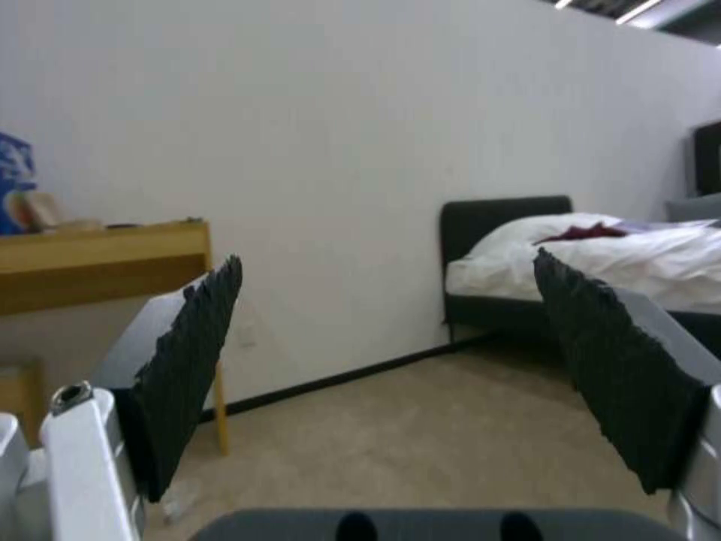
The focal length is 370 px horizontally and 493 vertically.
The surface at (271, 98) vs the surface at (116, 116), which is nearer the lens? The surface at (116, 116) sits closer.
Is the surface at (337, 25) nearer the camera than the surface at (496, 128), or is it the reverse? Going with the surface at (337, 25).
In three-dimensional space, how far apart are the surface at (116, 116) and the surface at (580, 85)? 3.61 metres or so.
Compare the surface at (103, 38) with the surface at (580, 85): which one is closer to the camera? The surface at (103, 38) is closest.
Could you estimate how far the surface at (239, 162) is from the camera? Its depth is about 2.09 metres.
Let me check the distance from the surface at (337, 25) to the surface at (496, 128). Estimated: 1.38 metres.
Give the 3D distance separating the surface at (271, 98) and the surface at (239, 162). 0.35 metres
